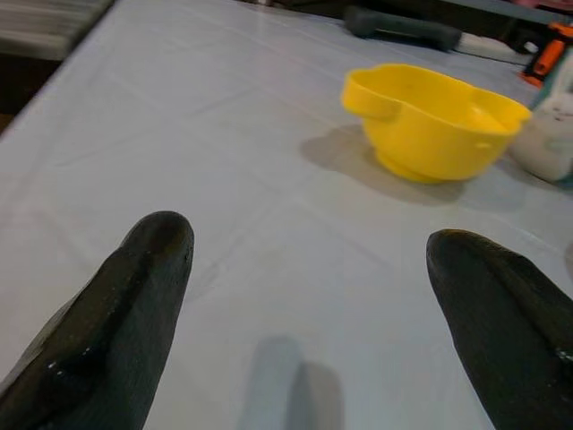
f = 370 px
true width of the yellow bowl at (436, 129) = 11 centimeters
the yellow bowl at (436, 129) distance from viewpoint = 22 centimeters
